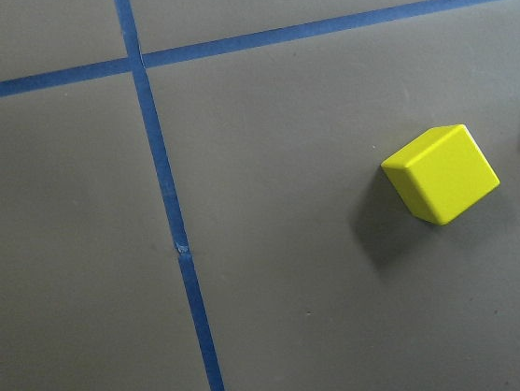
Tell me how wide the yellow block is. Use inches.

About 2.5 inches.

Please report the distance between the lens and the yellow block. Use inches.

About 11.1 inches.

